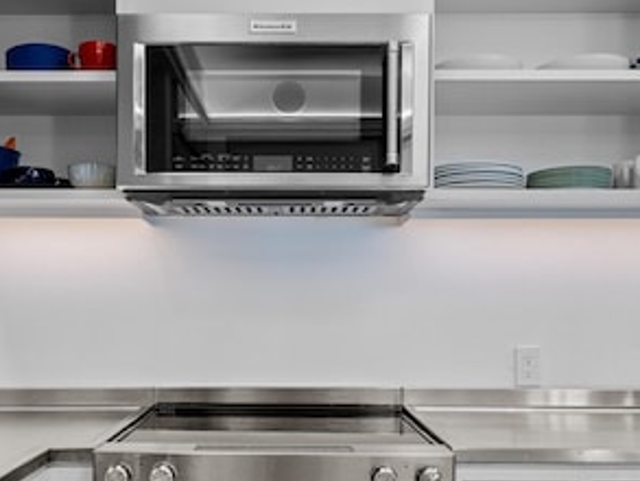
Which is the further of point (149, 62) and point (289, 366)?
point (289, 366)

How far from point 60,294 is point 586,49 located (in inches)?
65.2

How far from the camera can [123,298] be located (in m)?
2.21

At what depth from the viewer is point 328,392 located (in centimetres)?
220

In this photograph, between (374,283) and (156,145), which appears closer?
(156,145)

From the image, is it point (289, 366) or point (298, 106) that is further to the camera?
point (289, 366)

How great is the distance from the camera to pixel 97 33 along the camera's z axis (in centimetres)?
229

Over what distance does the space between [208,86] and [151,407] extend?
904mm

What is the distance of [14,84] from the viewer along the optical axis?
6.36ft

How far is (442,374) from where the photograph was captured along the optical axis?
2247 millimetres

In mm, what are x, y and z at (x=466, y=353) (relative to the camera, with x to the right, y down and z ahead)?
(420, 327, 2255)

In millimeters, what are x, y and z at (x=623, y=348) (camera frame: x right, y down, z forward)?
(867, 314, 2267)

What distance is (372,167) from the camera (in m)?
1.83

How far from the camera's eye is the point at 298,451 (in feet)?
5.17

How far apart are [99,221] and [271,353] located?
0.62 m

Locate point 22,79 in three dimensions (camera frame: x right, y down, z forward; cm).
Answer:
(-73, -39, 192)

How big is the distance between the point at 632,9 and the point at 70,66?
1.56 m

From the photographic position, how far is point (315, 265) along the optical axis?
2.25 metres

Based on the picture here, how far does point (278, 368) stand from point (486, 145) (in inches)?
34.3

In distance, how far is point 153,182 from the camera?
5.89 feet

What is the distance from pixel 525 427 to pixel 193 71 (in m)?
1.17
